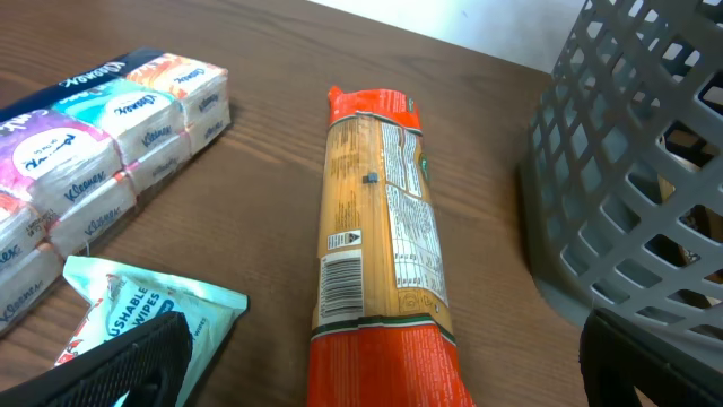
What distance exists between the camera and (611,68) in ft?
0.69

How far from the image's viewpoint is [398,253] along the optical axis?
21.6 cm

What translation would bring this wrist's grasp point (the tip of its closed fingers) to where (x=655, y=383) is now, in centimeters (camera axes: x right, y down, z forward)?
(4.7, -0.5, -3.7)

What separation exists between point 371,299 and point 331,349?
0.109ft

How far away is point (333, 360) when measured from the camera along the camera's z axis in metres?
0.18

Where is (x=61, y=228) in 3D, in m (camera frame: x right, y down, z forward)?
(-0.162, 0.013, 0.194)

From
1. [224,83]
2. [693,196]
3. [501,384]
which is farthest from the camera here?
[224,83]

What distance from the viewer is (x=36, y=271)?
186 mm

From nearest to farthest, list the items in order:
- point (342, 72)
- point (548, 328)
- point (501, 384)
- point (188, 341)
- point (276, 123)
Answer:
point (188, 341)
point (501, 384)
point (548, 328)
point (276, 123)
point (342, 72)

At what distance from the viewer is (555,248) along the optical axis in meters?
0.24

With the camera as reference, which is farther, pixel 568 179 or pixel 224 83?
pixel 224 83

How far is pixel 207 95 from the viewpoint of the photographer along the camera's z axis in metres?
0.27

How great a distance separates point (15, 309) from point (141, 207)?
8.4 cm

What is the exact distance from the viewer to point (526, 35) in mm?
522

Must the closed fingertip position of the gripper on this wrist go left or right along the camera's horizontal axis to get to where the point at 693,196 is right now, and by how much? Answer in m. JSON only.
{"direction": "right", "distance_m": 0.141}

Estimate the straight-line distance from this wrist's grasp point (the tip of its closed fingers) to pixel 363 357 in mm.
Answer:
95

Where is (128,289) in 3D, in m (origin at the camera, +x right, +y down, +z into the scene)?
(-0.107, 0.039, 0.165)

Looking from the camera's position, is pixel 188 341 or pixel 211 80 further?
pixel 211 80

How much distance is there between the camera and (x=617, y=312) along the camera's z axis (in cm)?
21.6

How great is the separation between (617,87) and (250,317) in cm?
24.4

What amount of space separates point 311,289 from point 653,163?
193 mm

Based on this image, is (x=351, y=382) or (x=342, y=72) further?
(x=342, y=72)

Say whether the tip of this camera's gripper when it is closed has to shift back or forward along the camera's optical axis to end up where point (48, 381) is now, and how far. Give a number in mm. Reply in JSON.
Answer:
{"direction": "back", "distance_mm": 33}

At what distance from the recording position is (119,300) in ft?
0.52

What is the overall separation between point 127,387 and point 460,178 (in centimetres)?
30.2

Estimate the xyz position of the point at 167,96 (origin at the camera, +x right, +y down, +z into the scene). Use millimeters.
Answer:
(-130, -71, 240)

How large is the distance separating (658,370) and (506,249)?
0.777ft
